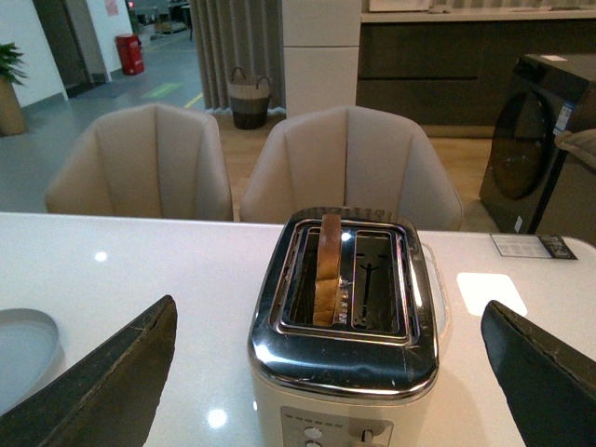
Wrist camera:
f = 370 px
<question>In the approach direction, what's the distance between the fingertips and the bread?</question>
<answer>about 180 mm</answer>
